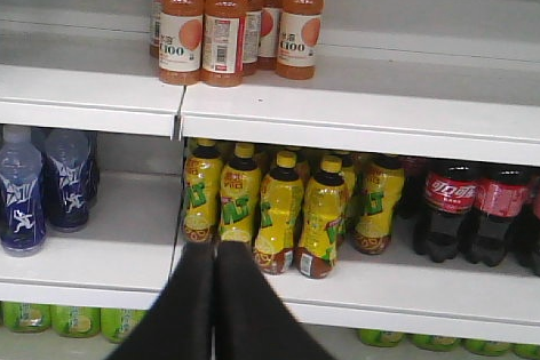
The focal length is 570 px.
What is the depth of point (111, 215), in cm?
105.1
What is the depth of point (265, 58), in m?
0.94
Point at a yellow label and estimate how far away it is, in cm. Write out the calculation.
Position in the image: (239, 185)
Edge pixels: (221, 202), (256, 206)
Size in the image = √((256 - 221)² + (206 - 202)²) = 35 px
Physical size ≈ 5.7 cm
Distance = focal length · physical size / size in the image = 570 · 5.7 / 35 = 92.8 cm
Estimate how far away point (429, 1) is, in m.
1.01
